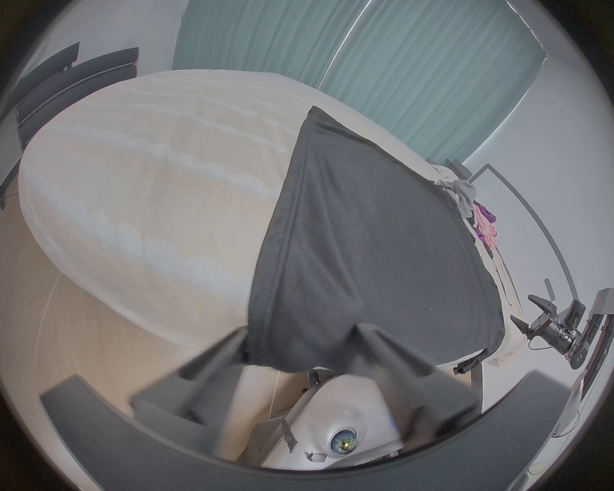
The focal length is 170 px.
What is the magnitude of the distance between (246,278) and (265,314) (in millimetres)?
22

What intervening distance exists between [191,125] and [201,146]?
4.9cm

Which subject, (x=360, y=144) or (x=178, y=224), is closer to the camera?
(x=178, y=224)

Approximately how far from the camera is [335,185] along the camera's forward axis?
0.177m

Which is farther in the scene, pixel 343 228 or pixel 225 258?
pixel 343 228

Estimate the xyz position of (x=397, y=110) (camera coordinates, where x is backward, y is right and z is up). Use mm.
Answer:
(-1146, 844, 1255)

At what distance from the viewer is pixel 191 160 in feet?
0.363

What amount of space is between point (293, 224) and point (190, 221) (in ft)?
0.225

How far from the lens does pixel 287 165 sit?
0.160 metres

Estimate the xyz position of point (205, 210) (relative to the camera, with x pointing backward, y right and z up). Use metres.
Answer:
(-0.096, -0.065, 0.023)

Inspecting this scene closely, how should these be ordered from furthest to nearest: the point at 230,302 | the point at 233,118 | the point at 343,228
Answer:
the point at 233,118
the point at 343,228
the point at 230,302

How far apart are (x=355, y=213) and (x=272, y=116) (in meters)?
0.212

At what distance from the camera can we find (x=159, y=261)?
7.3 centimetres

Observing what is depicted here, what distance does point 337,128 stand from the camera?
0.295m

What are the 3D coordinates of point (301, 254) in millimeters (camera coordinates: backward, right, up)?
(-108, -4, -6)

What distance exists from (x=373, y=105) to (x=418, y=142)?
61.3 centimetres

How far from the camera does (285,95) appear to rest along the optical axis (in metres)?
0.362

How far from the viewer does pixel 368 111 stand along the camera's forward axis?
4.001 feet

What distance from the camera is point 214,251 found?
8.8cm

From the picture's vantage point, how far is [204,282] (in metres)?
0.081

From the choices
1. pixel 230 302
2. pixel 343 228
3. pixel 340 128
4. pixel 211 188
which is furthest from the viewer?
pixel 340 128

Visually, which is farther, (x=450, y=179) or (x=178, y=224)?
(x=450, y=179)

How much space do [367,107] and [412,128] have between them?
1.630 feet
